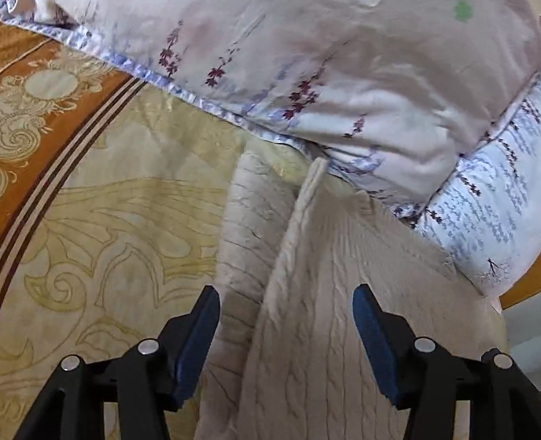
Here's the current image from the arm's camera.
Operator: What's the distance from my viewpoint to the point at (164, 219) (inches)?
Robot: Its depth is about 5.9in.
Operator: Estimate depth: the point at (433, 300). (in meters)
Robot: Around 0.263m.
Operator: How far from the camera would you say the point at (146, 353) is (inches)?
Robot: Somewhere near 2.8in.
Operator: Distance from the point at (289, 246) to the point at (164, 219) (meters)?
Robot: ~0.072m
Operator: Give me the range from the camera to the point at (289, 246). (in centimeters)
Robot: 16.0cm from the camera.
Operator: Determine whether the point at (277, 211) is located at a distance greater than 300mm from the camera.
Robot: No
